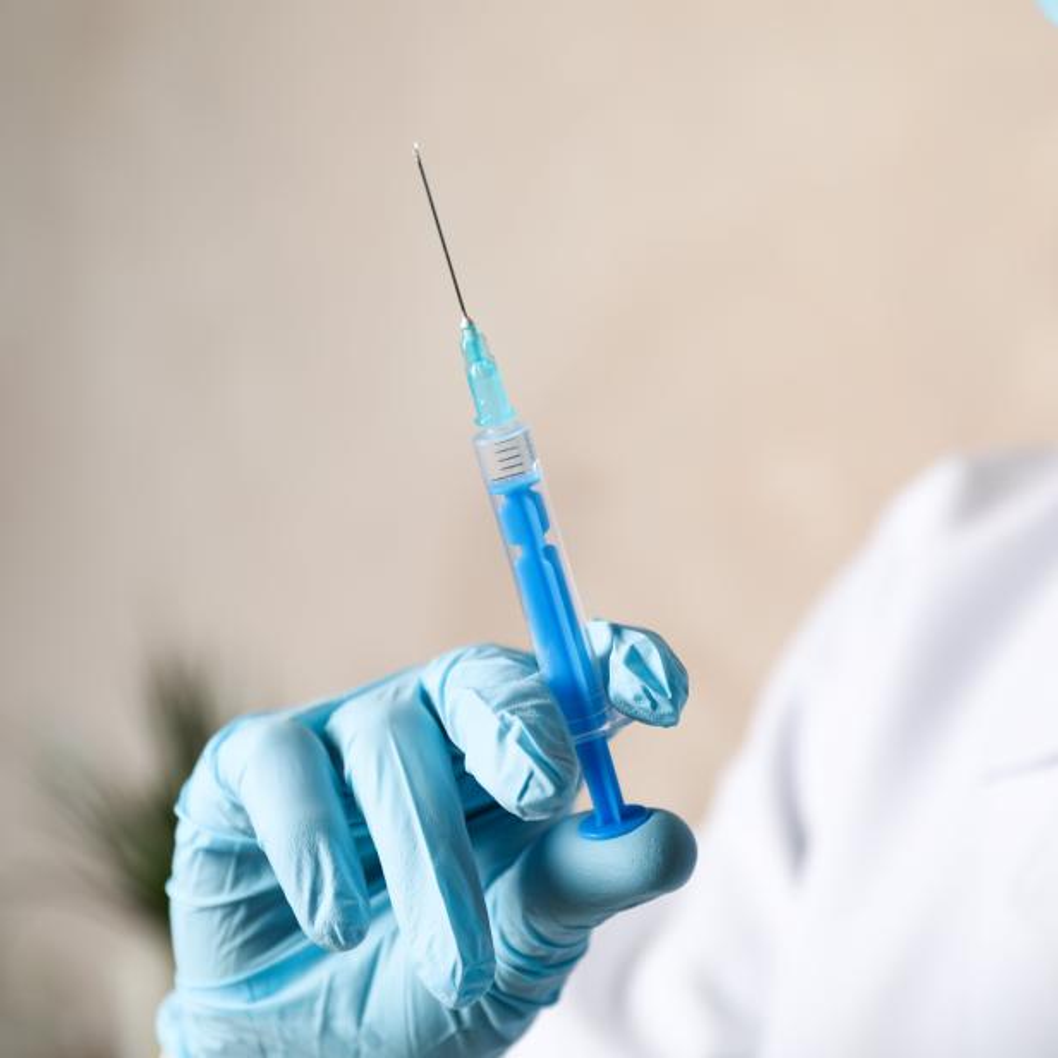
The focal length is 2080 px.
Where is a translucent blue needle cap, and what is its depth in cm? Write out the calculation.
Pixel: (485, 378)
Edge pixels: (464, 318), (498, 425)
Span in the image = √((498 - 464)² + (425 - 318)²) = 112 px
Physical span ≈ 2.3 cm
Distance from the camera = focal length · physical span / span in the image = 2080 · 2.3 / 112 = 42.7 cm
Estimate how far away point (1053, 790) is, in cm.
57.3
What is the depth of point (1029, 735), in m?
0.59
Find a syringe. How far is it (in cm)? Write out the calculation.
Pixel: (543, 572)
Edge pixels: (414, 150), (615, 835)
Span in the image = √((615 - 414)² + (835 - 150)²) = 714 px
Physical span ≈ 14.7 cm
Distance from the camera = focal length · physical span / span in the image = 2080 · 14.7 / 714 = 42.8 cm
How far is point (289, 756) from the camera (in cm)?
44.3
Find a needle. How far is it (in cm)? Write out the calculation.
Pixel: (440, 234)
Edge pixels: (414, 145), (468, 322)
Span in the image = √((468 - 414)² + (322 - 145)²) = 185 px
Physical span ≈ 3.5 cm
Distance from the camera = focal length · physical span / span in the image = 2080 · 3.5 / 185 = 39.4 cm
